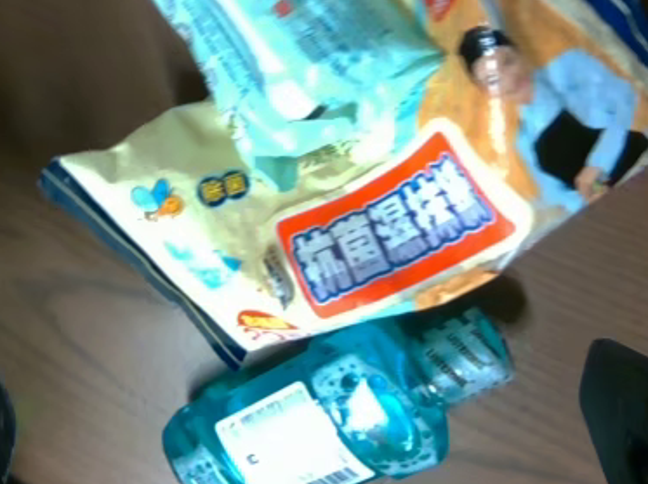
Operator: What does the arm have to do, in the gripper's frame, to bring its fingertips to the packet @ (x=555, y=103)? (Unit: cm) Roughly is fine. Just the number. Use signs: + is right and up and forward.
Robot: [+9, +3, +10]
